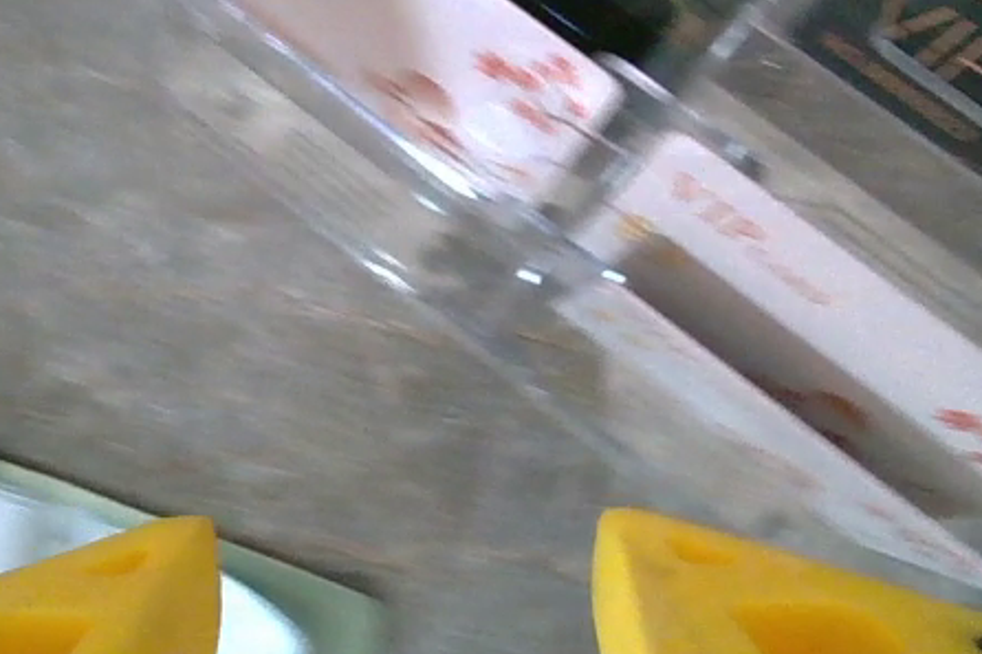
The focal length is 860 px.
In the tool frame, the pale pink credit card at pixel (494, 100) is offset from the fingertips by 0.7 inches to the right, 1.0 inches up and 3.2 inches forward.
